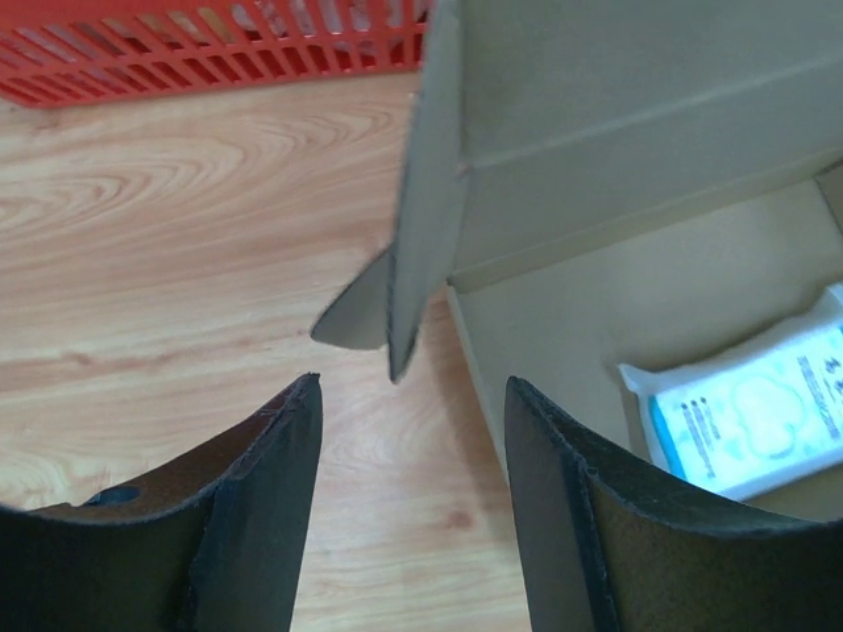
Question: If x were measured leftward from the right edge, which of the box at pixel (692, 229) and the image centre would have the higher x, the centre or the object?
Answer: the centre

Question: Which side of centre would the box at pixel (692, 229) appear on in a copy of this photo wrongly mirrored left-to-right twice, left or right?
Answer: right

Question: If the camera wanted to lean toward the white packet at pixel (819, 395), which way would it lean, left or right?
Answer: right

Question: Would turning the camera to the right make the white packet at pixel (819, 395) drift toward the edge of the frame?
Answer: no

